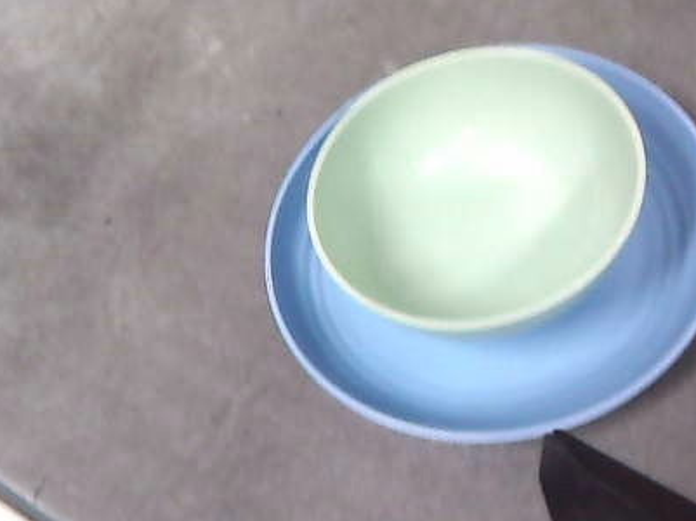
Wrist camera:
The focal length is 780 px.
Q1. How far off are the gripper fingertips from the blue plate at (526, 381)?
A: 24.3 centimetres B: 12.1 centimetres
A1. A

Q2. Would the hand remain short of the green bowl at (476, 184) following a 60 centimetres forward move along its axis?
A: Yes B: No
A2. B

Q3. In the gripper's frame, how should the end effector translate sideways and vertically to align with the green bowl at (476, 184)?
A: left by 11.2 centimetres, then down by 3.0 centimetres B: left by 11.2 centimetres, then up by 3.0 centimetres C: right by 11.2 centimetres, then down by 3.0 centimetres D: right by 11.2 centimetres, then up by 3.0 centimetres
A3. C

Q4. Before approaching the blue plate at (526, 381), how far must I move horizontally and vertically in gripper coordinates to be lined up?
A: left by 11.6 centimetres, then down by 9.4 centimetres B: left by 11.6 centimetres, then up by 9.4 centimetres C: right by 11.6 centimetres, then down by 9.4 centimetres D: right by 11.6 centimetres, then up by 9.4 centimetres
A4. C

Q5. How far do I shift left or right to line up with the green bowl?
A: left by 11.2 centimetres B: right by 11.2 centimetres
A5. B

